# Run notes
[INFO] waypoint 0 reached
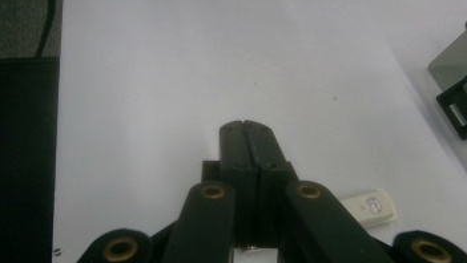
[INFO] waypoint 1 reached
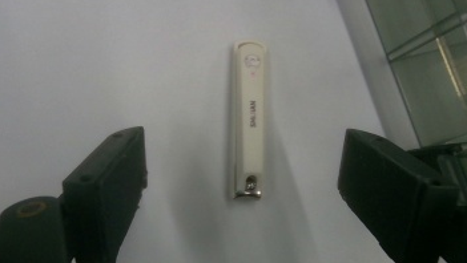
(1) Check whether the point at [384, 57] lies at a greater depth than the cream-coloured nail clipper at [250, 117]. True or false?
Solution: True
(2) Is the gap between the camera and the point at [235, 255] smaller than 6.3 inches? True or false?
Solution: True
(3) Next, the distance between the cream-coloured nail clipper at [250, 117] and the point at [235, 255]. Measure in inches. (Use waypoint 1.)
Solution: ~2.3 inches
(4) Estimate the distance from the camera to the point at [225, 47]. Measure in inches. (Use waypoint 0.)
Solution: ~6.6 inches
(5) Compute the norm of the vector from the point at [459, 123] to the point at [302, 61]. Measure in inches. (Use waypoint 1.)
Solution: ~2.7 inches
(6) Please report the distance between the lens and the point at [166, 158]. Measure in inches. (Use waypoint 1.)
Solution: ~4.9 inches
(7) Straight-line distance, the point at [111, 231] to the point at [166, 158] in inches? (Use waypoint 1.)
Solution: ~2.3 inches
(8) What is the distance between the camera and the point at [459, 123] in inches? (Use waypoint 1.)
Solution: ~4.7 inches
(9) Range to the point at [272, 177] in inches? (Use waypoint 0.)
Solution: ~3.0 inches
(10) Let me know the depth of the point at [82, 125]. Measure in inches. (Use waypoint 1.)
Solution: ~4.7 inches
